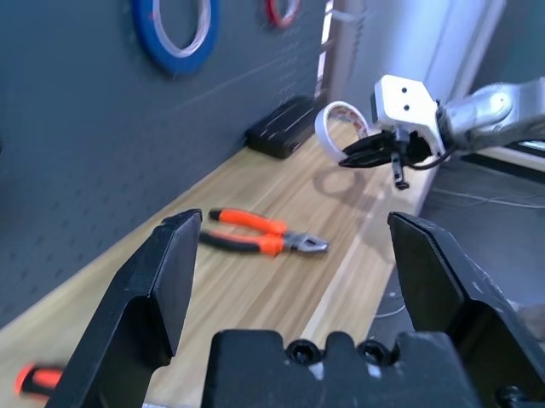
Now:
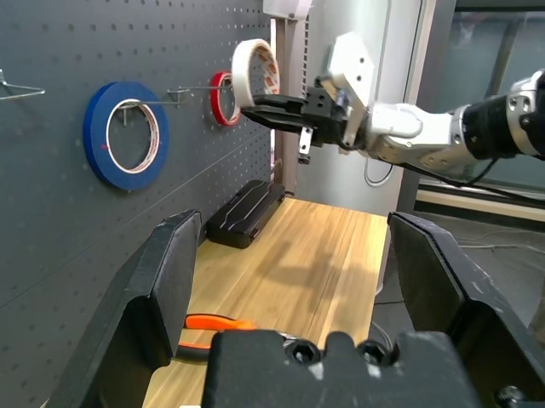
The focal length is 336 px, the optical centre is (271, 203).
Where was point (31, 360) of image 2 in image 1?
[79, 223]
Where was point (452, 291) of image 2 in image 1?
on the gripper
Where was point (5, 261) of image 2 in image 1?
[55, 120]
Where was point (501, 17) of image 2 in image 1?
out of view
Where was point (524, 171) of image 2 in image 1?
out of view
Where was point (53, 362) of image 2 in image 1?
[97, 230]
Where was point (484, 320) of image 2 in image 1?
on the gripper
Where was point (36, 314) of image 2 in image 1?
[83, 181]
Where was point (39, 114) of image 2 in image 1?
out of view
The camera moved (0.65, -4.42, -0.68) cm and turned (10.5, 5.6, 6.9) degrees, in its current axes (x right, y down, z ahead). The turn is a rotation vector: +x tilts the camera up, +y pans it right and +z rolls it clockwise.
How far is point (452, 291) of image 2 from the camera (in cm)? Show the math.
Same point in image 1: it moves with the camera, so can't triangulate
Depth by eye: about 8.2 cm
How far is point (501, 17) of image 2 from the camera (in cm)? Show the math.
Same point in image 1: out of view, so can't triangulate
Depth by eye: about 138.2 cm
